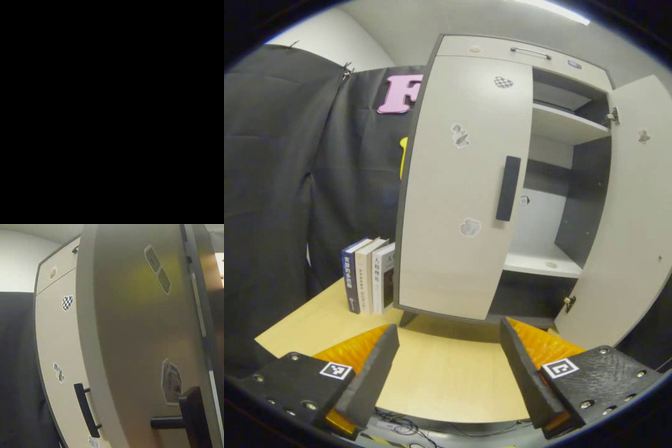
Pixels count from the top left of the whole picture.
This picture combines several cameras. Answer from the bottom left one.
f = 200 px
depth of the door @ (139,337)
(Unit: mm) 137 mm
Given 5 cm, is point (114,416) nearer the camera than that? no
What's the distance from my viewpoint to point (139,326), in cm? 14.0 cm
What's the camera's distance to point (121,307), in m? 0.127 m
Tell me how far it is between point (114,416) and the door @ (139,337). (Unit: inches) 2.5 in
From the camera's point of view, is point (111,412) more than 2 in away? yes
